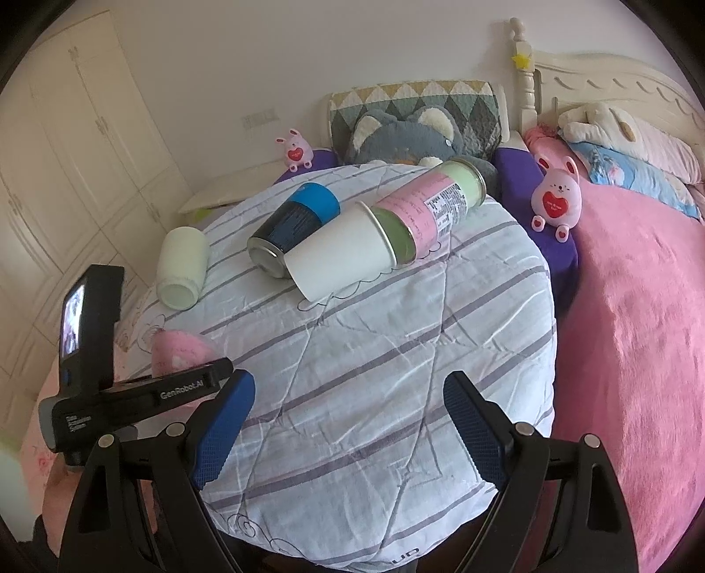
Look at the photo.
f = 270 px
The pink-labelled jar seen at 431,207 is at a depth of 9 in.
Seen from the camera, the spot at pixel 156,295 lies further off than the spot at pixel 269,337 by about 4 in.
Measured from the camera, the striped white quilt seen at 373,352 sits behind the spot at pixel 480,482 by 3 in.
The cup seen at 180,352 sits 7 in from the camera.
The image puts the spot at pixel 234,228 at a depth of 17 in.
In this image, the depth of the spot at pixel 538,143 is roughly 27 in.
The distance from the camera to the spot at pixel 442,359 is 8 in.
